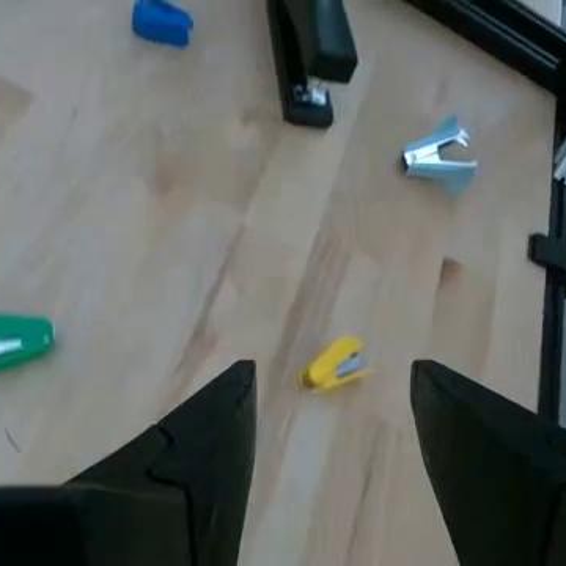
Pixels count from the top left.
Are my fingertips within 12 centimeters of the stapler near (307, 22)?
No.
